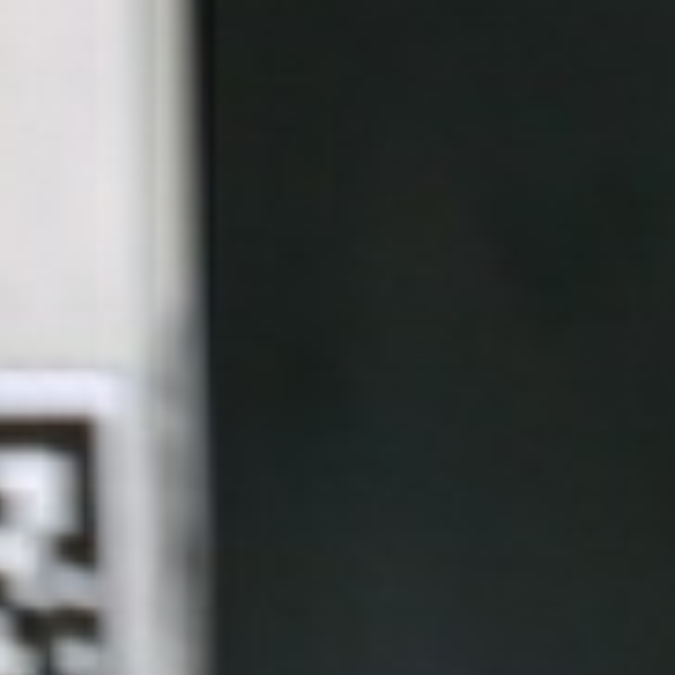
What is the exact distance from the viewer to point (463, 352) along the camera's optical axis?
0.160 metres

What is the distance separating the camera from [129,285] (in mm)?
129

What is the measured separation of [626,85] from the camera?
153 mm

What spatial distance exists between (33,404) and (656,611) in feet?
0.288

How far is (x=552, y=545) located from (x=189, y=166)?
0.058 metres

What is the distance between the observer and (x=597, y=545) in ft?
0.541

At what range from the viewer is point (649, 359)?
0.525 feet

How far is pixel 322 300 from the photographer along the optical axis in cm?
16.0

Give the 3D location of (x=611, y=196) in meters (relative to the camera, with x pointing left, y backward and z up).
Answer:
(-0.037, -0.156, 0.011)

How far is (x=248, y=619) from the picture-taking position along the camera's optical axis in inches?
6.61

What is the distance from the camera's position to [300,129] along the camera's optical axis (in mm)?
155

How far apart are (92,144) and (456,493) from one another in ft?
0.201

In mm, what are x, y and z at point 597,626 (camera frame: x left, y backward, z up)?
(-37, -167, -23)

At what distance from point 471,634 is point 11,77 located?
0.256ft

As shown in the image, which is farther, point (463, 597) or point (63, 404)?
point (463, 597)

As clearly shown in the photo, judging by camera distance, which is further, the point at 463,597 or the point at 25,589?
the point at 463,597

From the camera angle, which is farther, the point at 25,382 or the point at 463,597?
the point at 463,597

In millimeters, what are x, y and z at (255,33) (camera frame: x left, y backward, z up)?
(11, -153, 22)

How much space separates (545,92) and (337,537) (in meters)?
0.045

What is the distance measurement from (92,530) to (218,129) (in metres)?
0.037

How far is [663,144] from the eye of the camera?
0.155 metres
